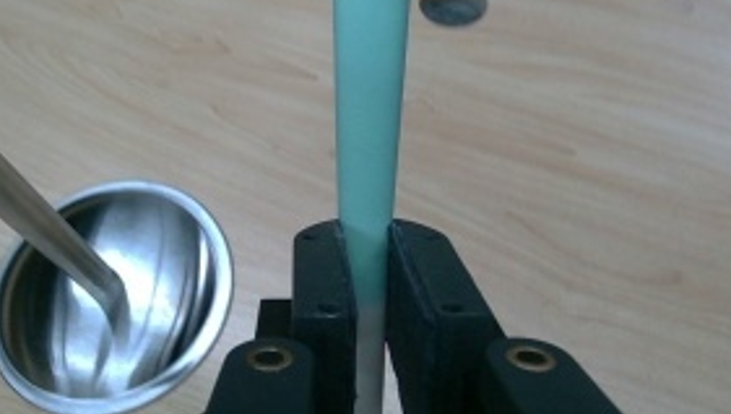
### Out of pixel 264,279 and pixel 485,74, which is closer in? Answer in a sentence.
Pretty sure it's pixel 264,279.

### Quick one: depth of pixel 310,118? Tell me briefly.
Somewhere near 38.1 cm.

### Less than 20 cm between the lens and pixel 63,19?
No.

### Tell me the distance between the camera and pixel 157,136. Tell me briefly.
Somewhere near 37.5 cm.

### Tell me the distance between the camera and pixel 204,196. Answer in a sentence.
I'd estimate 35.2 cm.

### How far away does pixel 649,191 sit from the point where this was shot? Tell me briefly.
Somewhere near 35.2 cm.

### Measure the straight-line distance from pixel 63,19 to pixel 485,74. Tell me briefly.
Estimated: 32.6 cm.

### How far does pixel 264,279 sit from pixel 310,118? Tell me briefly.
About 11.9 cm apart.

